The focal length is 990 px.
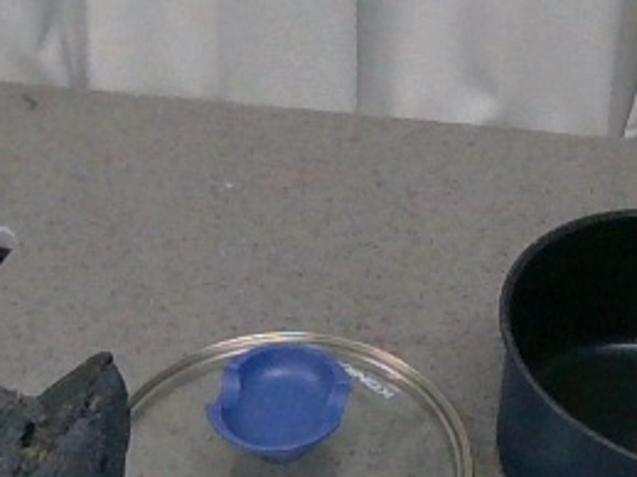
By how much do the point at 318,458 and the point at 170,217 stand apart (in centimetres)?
22.1

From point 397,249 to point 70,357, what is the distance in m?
0.19

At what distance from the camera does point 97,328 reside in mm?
536

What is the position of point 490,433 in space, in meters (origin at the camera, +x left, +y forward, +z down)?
(-0.082, 0.464, 0.093)

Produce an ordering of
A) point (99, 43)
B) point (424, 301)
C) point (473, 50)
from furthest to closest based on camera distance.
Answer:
point (99, 43)
point (473, 50)
point (424, 301)

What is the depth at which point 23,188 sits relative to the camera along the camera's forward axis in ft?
2.13

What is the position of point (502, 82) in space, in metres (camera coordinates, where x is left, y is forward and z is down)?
(-0.131, 0.686, -0.111)

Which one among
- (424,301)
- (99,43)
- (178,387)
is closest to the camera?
(178,387)

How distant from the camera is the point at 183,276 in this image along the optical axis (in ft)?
1.87

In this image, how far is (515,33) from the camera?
2.154ft

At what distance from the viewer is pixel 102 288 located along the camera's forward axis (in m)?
0.56

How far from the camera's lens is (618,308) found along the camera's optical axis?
0.49 metres

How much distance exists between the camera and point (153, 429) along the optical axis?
47.0cm

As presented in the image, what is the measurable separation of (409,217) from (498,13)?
0.16m

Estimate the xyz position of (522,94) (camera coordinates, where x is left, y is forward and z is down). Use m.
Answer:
(-0.146, 0.686, -0.102)

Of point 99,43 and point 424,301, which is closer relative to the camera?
point 424,301

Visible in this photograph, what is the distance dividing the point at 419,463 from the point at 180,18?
394 millimetres

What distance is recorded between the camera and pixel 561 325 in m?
0.48

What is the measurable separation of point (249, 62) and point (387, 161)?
0.13m

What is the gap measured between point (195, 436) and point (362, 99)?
0.34 meters

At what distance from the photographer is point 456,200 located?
0.63 m

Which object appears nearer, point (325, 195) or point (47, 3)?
point (325, 195)
